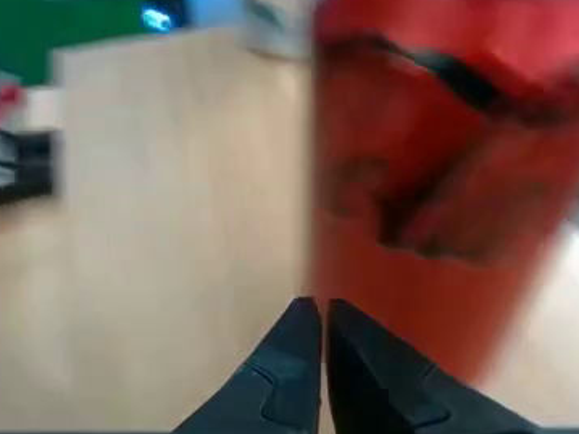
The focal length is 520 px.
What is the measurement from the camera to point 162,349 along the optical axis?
171 millimetres

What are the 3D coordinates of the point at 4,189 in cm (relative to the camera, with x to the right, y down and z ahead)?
(-23.6, -2.3, 42.9)

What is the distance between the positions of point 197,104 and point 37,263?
20.5 cm

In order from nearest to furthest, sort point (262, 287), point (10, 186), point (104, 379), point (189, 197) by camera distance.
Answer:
point (104, 379) → point (262, 287) → point (189, 197) → point (10, 186)

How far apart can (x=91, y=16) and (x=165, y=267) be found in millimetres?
1285

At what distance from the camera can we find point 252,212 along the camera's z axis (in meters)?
0.218

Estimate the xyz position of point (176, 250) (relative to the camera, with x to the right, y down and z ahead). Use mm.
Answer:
(-44, 13, 203)

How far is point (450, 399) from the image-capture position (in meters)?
0.064

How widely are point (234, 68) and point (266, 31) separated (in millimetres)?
28

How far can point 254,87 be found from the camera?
28.7 centimetres

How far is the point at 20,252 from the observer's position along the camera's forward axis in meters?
0.399

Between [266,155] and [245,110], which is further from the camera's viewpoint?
[245,110]

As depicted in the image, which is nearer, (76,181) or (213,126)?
(76,181)

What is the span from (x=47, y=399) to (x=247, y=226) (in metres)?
0.196

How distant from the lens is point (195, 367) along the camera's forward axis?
0.167m

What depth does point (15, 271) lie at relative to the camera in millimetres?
385

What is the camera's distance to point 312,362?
7.5 centimetres

